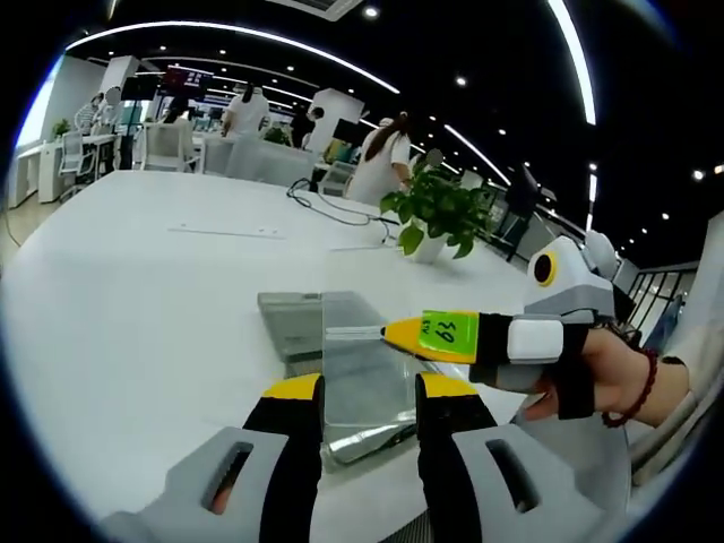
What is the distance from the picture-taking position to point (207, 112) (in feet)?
12.89

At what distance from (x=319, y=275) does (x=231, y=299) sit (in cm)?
18.7

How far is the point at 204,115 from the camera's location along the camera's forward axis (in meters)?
3.93

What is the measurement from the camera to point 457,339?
10.8 centimetres

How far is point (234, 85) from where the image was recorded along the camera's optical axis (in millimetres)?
3822

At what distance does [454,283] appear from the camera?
704mm

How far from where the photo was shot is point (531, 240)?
454.5cm

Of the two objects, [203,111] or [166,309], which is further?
[203,111]

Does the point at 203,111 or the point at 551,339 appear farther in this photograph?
the point at 203,111

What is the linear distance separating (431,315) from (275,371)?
19.7 cm

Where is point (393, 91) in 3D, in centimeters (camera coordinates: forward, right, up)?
(360.3, 47.9, 342.1)

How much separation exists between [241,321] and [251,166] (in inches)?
38.38

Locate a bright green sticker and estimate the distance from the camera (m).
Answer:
(445,333), 0.111 m

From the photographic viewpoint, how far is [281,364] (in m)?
0.24

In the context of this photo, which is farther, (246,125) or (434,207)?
(246,125)

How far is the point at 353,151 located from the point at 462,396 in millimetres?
4092

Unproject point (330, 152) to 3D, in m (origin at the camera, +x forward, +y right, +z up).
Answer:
(3.566, -0.611, 1.948)

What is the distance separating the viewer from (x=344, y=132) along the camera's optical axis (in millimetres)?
3443

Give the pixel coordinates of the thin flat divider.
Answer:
[364, 380]
